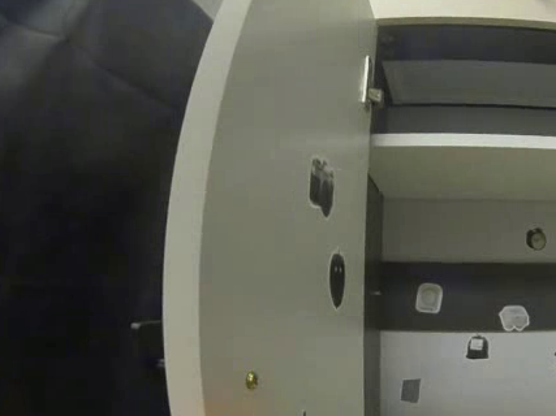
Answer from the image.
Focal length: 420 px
Q1. If I'm looking through this camera, how far away is the spot at pixel <249, 291>?
A1. Its depth is about 0.161 metres.

Q2. Roughly how far is the spot at pixel <185, 302> from the spot at pixel <417, 163> in the actual scene?
A2. Roughly 0.371 metres.

Q3. The spot at pixel <550, 304> vs the spot at pixel <185, 302>, which is nearer the lens?
A3. Pretty sure it's the spot at pixel <185, 302>.

